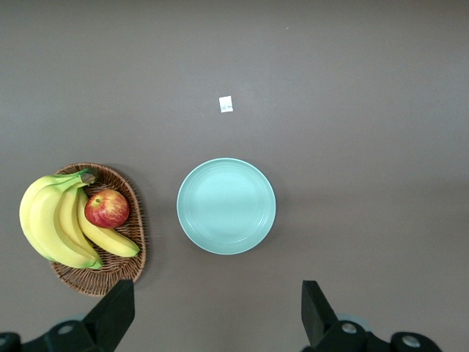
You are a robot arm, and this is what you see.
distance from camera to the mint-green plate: 586 mm
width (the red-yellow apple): 77 mm
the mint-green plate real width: 196 mm
